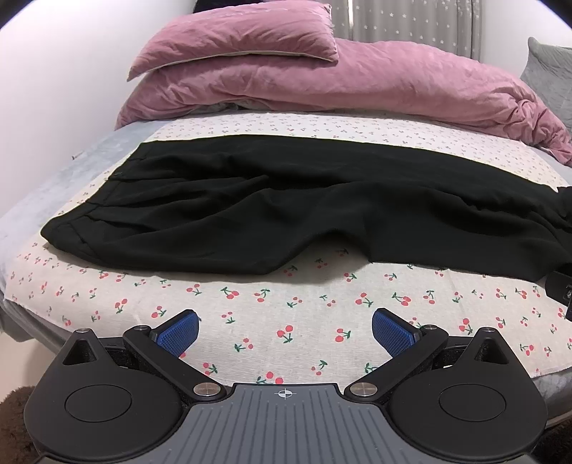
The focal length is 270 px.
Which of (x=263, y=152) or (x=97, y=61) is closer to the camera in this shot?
(x=263, y=152)

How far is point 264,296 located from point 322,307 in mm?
52

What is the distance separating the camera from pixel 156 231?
303 millimetres

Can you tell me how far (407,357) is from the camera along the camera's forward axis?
0.074 meters

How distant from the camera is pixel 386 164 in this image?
0.361 metres

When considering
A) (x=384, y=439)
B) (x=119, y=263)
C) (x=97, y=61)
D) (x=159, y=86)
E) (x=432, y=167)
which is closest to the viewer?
(x=384, y=439)

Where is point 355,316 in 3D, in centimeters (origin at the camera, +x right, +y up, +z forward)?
(5.7, -5.8, 21.6)

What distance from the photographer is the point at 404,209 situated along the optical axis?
28.7 centimetres

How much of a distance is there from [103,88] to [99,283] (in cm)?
152.3

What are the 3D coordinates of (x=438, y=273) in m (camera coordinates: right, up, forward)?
(0.155, -0.026, 0.244)

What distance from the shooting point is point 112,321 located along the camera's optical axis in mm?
206

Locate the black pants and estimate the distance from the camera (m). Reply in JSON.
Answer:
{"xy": [250, 213], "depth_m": 0.311}

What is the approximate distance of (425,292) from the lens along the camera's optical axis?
0.751 ft

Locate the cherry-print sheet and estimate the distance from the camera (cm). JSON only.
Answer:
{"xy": [286, 321], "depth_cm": 21.5}

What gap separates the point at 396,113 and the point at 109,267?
2.689ft

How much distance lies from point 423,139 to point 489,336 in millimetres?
604

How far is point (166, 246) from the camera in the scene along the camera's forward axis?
0.903ft

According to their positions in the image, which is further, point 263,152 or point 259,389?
point 263,152

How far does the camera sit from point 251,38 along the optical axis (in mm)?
580
